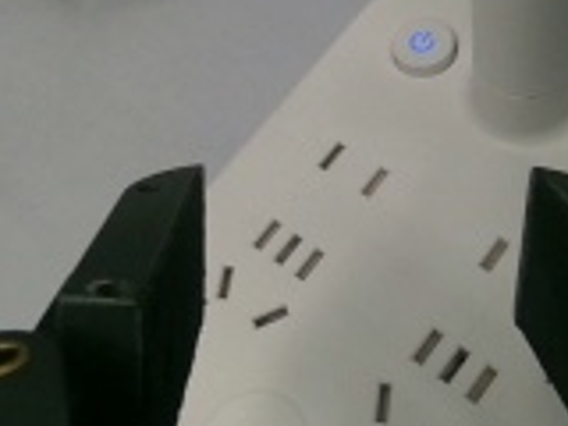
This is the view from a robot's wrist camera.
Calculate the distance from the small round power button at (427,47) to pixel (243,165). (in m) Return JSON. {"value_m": 0.053}
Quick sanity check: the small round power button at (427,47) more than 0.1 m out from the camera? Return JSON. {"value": true}
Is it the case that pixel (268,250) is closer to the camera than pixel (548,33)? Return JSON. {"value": false}
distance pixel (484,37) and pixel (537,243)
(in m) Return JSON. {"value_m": 0.063}
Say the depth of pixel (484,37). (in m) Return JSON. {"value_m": 0.148}
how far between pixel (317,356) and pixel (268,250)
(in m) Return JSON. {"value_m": 0.027}
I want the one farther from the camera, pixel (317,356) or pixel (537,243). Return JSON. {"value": "pixel (317,356)"}
